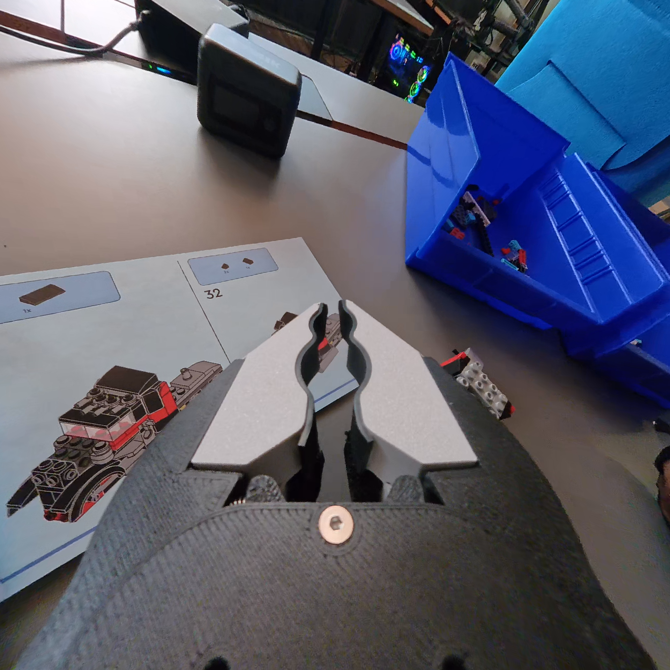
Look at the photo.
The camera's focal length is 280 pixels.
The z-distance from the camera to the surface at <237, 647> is 1.5 inches.
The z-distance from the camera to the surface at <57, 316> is 5.2 inches.
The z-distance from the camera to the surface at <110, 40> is 9.7 inches.
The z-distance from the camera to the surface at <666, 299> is 9.6 inches.
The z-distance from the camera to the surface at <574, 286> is 11.9 inches.
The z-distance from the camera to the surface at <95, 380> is 5.0 inches.
